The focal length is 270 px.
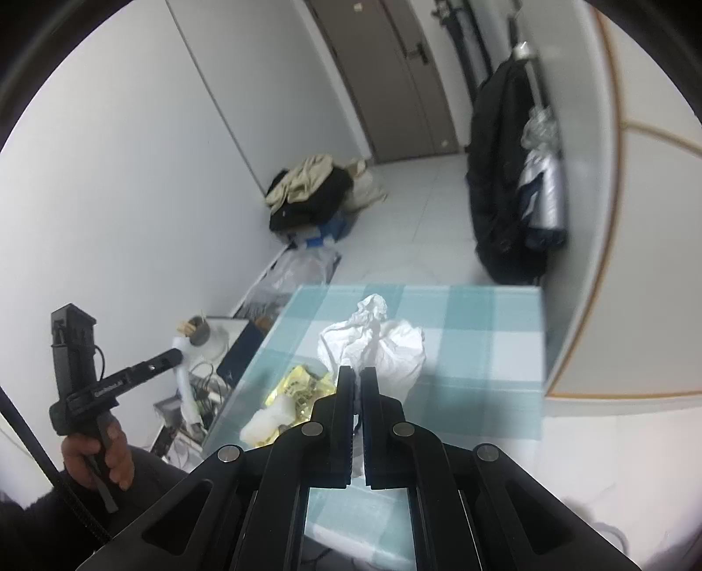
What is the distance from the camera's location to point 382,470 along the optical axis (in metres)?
0.065

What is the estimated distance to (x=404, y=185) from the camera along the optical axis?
1.766 meters

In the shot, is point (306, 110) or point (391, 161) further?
point (391, 161)

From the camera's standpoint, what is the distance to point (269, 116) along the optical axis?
1.259 meters

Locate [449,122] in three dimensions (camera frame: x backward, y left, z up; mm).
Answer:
(-1791, -754, 1512)

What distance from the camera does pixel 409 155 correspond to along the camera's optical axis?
2.168 m

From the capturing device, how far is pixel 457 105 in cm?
163.5

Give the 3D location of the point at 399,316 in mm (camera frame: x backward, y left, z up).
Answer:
(-389, -60, -17)

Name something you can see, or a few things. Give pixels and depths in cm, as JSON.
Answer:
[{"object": "white wad", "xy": [263, 423], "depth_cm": 26.9}, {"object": "crumpled white plastic bag", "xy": [377, 341], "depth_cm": 14.2}, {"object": "bottle", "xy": [184, 382], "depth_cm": 23.1}, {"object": "table", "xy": [482, 351], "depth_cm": 30.2}]

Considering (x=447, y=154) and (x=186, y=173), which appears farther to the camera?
(x=447, y=154)

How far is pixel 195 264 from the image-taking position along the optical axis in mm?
1007

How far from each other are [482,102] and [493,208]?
190 mm

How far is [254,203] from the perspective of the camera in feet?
4.157

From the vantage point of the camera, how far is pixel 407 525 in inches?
7.71

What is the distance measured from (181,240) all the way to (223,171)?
15.82 inches

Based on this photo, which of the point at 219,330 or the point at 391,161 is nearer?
the point at 219,330

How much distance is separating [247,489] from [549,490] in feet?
2.300

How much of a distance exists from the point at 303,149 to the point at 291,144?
0.431 ft
